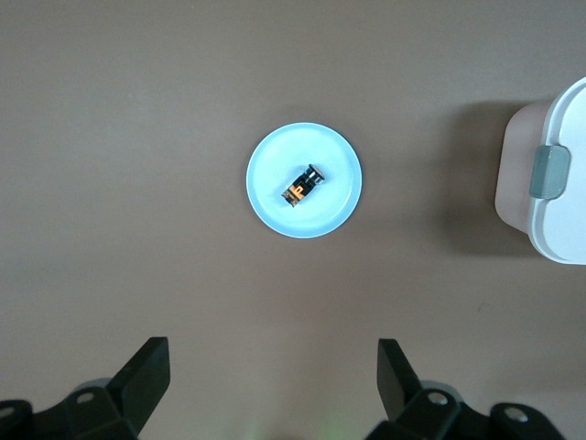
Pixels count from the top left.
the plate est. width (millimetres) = 187
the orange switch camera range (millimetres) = 551
